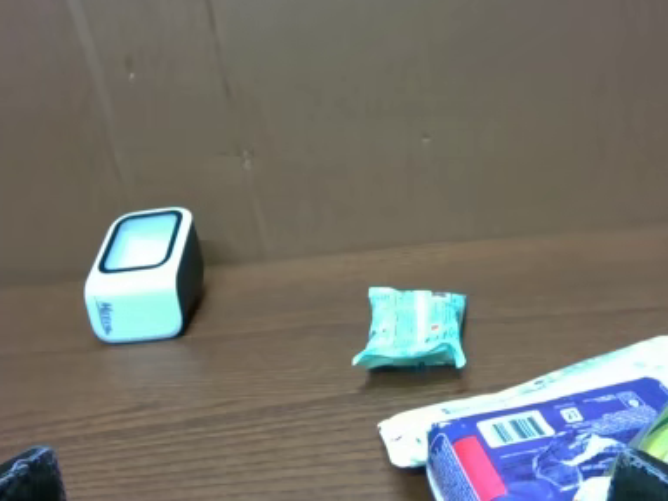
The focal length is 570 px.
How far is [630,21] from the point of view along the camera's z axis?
521mm

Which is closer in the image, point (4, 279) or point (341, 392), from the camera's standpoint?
point (341, 392)

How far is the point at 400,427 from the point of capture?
341 mm

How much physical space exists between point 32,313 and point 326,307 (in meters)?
0.342

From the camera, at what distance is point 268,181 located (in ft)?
2.056

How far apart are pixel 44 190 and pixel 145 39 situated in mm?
224

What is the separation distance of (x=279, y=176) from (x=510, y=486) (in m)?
0.448

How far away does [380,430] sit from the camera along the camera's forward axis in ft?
1.202

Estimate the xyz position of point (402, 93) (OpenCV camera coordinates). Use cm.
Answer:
(6.9, -15.7, 57.2)

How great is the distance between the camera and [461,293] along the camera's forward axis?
0.517 meters

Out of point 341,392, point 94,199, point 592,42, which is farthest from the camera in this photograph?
point 94,199

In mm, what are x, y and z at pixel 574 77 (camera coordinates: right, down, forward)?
(231, -165, 546)

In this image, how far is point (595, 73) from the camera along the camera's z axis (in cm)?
54.2

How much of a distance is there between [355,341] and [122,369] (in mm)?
204

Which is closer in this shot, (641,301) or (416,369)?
(416,369)

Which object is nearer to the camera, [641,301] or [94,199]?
[641,301]

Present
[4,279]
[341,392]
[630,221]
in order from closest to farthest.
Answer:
1. [341,392]
2. [630,221]
3. [4,279]

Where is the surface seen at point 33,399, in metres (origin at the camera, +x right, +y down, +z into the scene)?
(-0.250, 0.124, 0.462)

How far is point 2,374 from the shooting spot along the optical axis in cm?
50.7

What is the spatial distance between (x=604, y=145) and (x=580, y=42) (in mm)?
104

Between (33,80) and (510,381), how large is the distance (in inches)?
22.42

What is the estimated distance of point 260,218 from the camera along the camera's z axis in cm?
64.5

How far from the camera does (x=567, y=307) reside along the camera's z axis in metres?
0.468
